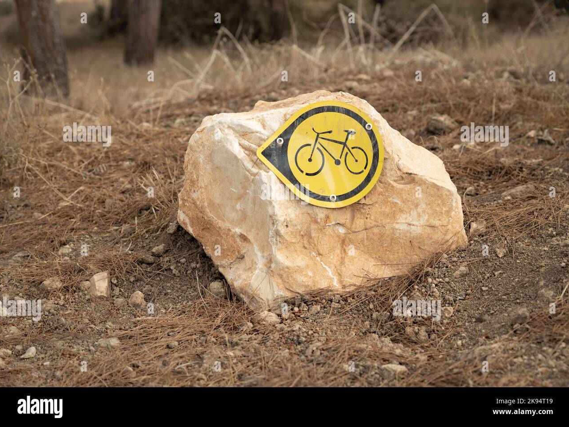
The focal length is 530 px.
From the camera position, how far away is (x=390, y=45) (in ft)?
21.5

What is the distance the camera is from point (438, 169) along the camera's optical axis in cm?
269

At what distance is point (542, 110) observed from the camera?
4162mm

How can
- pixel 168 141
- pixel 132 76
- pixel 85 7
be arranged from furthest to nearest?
1. pixel 85 7
2. pixel 132 76
3. pixel 168 141

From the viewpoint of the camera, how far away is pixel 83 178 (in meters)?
3.74

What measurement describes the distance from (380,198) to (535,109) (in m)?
2.36

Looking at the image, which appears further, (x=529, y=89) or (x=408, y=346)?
(x=529, y=89)

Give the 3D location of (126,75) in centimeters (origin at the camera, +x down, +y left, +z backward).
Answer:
(-203, 233, -782)

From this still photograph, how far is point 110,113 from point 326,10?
851cm

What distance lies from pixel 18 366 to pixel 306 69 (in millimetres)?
4031

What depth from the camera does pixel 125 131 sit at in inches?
172

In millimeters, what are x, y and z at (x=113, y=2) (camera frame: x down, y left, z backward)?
(-5070, 4112, -12747)

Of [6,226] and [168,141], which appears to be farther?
[168,141]

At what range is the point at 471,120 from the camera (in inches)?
163

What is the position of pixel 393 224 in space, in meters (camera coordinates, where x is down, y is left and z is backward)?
(0.05, -0.53, -2.56)

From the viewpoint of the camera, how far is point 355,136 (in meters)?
2.59

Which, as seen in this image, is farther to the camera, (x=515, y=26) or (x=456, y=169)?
(x=515, y=26)

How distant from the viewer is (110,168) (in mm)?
3884

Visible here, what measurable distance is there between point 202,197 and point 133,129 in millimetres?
2062

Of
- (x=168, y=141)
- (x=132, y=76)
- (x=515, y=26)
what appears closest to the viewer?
(x=168, y=141)

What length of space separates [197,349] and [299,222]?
0.72 meters

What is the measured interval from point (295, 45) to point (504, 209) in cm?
308

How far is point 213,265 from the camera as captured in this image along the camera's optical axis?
2.78m
